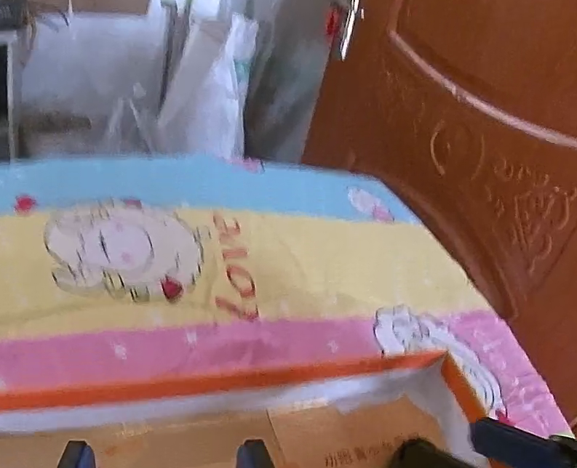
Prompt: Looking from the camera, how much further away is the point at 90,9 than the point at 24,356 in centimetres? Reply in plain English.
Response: Depth difference is 141.7 centimeters.

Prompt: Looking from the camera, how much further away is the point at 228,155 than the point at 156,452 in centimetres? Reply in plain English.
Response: Depth difference is 126.3 centimeters.

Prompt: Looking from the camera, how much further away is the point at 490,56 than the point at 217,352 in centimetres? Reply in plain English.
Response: Depth difference is 38.7 centimeters.

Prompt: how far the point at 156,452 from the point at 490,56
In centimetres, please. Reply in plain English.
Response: Roughly 71.0 centimeters.

